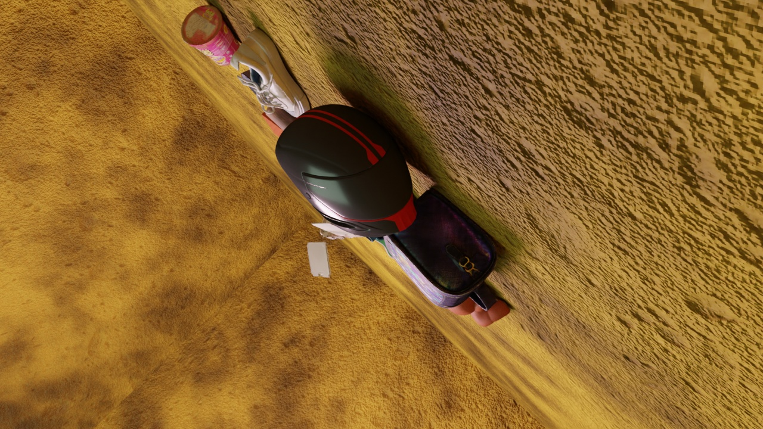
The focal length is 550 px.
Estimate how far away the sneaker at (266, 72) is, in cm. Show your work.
Edge pixels: (247, 35), (296, 117)
Physical size parallel to the image plane ≈ 19.2 cm
Size in pixels = √((296 - 247)² + (117 - 35)²) = 96 px
Distance = focal length × physical size / size in pixels = 550 × 19.2 / 96 = 110.0 cm
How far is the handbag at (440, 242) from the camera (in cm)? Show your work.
Edge pixels: (411, 224), (496, 301)
Physical size parallel to the image plane ≈ 20.4 cm
Size in pixels = √((496 - 411)² + (301 - 224)²) = 115 px
Distance = focal length × physical size / size in pixels = 550 × 20.4 / 115 = 97.6 cm
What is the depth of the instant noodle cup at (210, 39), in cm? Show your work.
Edge pixels: (187, 14), (237, 49)
Physical size parallel to the image plane ≈ 13.4 cm
Size in pixels = √((237 - 187)² + (49 - 14)²) = 61 px
Distance = focal length × physical size / size in pixels = 550 × 13.4 / 61 = 120.8 cm
